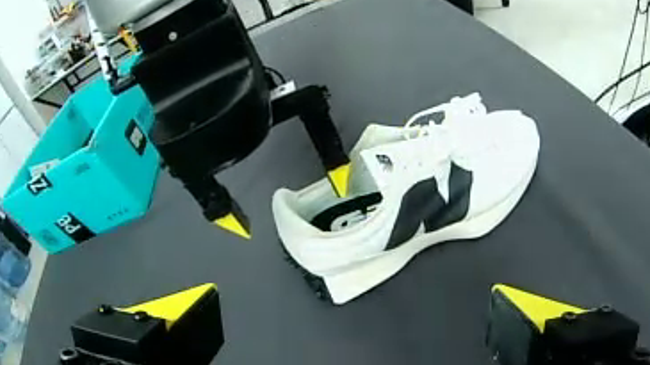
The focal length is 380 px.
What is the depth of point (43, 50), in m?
2.579
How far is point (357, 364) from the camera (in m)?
0.294
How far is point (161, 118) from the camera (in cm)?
19.7
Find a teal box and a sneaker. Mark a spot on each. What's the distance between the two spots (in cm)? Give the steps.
Teal box: at (100, 184), depth ≈ 49.2 cm
Sneaker: at (433, 184), depth ≈ 32.8 cm
Difference in the image plane ≈ 47.1 cm
Depth difference = 49.2 - 32.8 = 16.4 cm
Total distance = √(difference in the image plane² + depth difference²) = √(47.1² + 16.4²) = 49.9 cm
